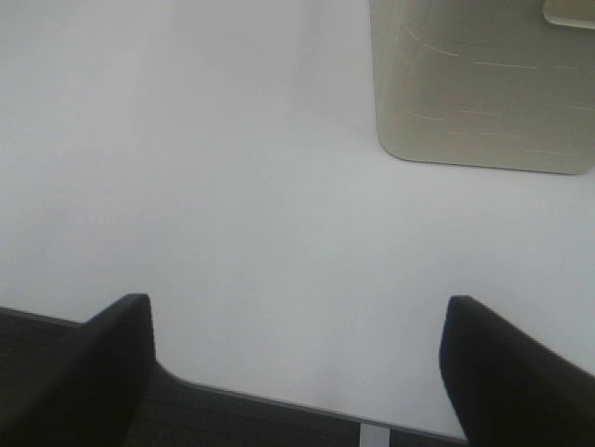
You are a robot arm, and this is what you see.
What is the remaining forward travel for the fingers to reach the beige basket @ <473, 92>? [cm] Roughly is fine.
28cm
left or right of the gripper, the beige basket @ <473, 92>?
Right
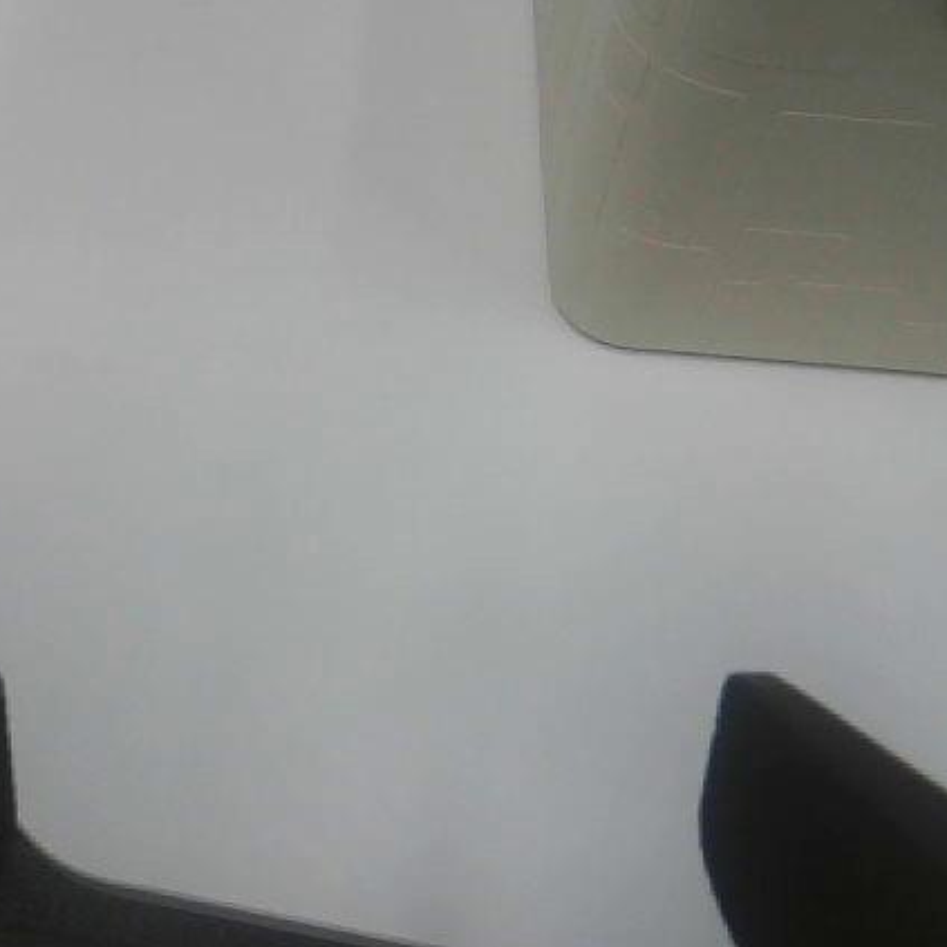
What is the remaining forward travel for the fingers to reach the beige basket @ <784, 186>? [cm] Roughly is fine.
28cm
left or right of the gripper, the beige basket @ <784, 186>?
Right
